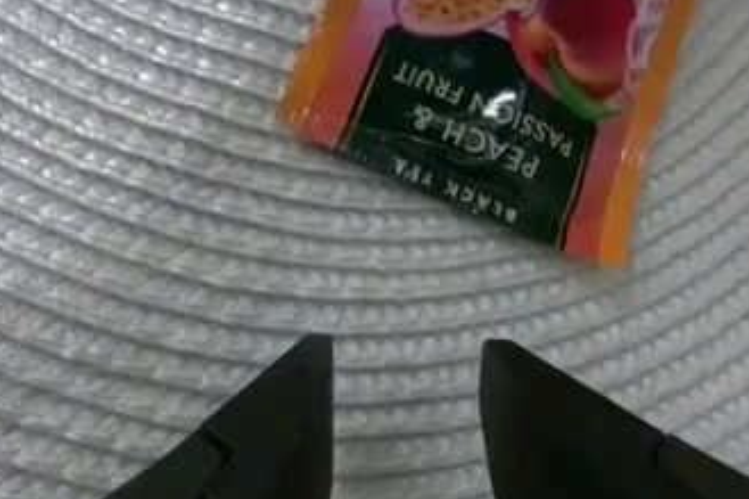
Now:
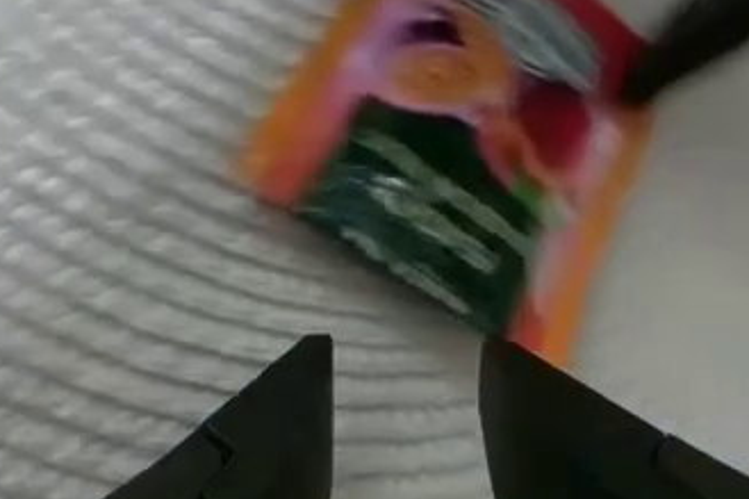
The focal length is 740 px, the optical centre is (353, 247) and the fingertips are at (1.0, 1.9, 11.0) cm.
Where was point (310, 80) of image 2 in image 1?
[337, 25]
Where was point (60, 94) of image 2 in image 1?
[106, 79]
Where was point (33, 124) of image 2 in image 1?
[86, 110]
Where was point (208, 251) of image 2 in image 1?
[268, 202]
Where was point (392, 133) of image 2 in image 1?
[421, 63]
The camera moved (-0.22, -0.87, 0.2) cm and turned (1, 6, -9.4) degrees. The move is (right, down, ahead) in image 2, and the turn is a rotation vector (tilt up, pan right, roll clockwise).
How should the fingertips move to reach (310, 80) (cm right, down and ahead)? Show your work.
Same point in image 1: (337, 25)
Lens distortion: small
With the camera's turn undone = (337, 25) rotated by (-1, -6, 9.4) degrees = (295, 32)
Disparity in y = 32 - 80 = -48 px
Pixels from centre = 32 - 247 = -215 px
Depth = (focal length × move down - pixels from centre × move ahead) / disparity = (740 × (-0.87) - (-215) × 0.2) / (-48) = (-643.8 - (-43)) / (-48) = -600.8 / (-48) = 12.5 cm
Right of the camera = (x - centre x) × depth / focal length = (310 - 353) × 12.5 / 740 = -0.7 cm
Down from the camera = (y - centre y) × depth / focal length = (80 - 247) × 12.5 / 740 = -2.8 cm
Offset = (right, down, depth) - fingertips = (-0.7, -2.8, 12.5) - (1.0, 1.9, 11.0) = (-1.7, -4.7, 1.5) cm
Would the fingertips close on that exact spot? no
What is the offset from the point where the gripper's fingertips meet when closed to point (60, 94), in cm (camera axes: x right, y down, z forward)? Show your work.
Same point in image 1: (106, 79)
Lens distortion: small
With the camera's turn undone = (106, 79) rotated by (-1, -6, 9.4) degrees = (50, 40)
Disparity in y = 40 - 94 = -54 px
Pixels from centre = 40 - 247 = -207 px
Depth = (focal length × move down - pixels from centre × move ahead) / disparity = (740 × (-0.87) - (-207) × 0.2) / (-54) = (-643.8 - (-41.4)) / (-54) = -602.4 / (-54) = 11.2 cm
Right of the camera = (x - centre x) × depth / focal length = (60 - 353) × 11.2 / 740 = -4.4 cm
Down from the camera = (y - centre y) × depth / focal length = (94 - 247) × 11.2 / 740 = -2.3 cm
Offset = (right, down, depth) - fingertips = (-4.4, -2.3, 11.2) - (1.0, 1.9, 11.0) = (-5.4, -4.2, 0.2) cm
Would the fingertips close on that exact spot? no
